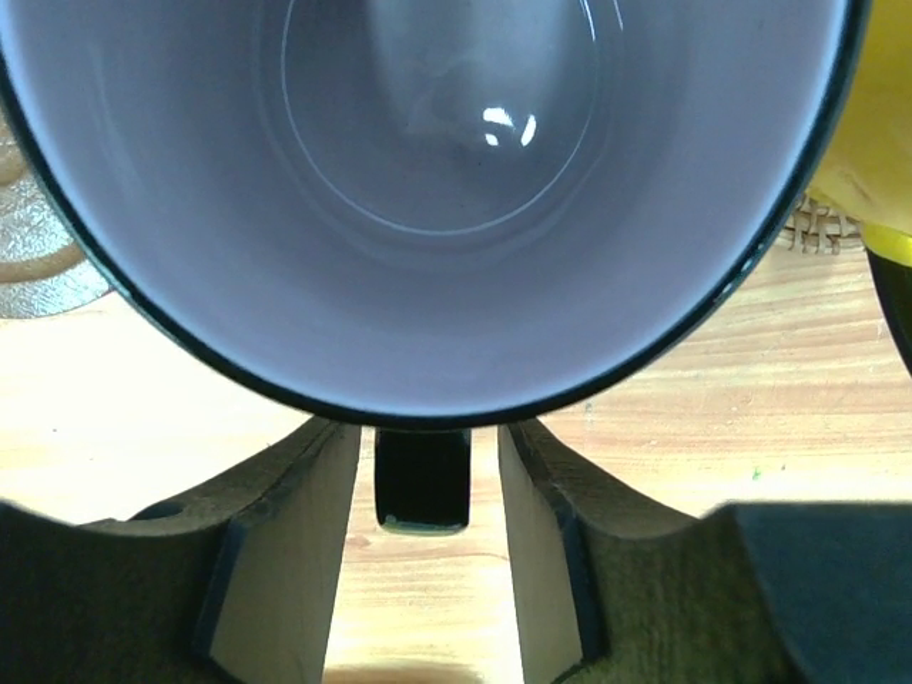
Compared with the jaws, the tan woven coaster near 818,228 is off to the right.
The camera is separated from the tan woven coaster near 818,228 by six inches.
